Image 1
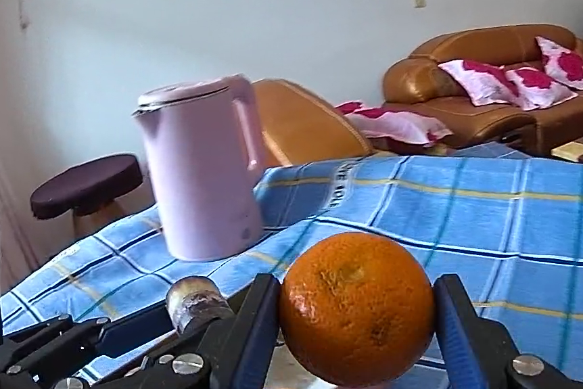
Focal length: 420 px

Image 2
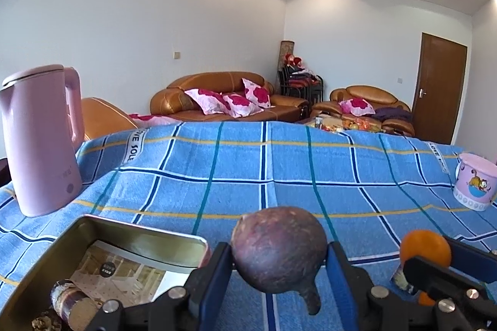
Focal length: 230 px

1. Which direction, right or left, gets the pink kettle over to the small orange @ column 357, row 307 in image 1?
Right
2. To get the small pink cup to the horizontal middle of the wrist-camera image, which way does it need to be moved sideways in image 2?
Left
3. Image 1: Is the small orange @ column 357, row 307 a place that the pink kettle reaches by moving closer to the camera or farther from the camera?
Closer
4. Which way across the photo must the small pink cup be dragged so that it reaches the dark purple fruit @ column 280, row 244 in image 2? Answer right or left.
Left
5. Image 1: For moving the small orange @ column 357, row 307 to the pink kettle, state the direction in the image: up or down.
Up
